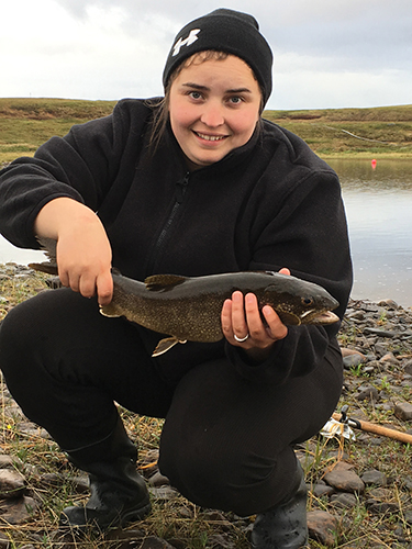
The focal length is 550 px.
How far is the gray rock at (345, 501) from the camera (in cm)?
302.5
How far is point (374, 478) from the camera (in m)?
3.217
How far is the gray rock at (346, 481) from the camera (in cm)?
316.9
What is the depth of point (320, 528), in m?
2.742
